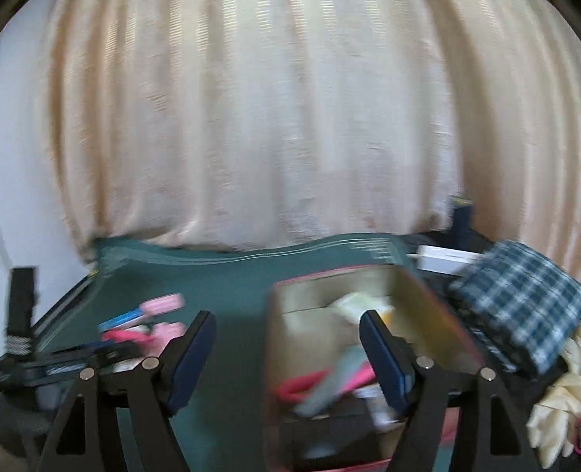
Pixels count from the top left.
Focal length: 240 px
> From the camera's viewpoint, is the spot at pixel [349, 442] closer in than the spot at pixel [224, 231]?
yes
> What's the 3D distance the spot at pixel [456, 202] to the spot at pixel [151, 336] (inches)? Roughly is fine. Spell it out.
twenty-two inches
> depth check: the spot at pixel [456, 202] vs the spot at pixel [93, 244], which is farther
the spot at pixel [93, 244]
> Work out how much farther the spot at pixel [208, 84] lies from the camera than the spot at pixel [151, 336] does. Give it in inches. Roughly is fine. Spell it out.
four inches
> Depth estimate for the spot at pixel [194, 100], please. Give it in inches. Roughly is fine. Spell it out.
sixteen inches
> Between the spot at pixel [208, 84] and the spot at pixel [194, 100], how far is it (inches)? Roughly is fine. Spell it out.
two inches
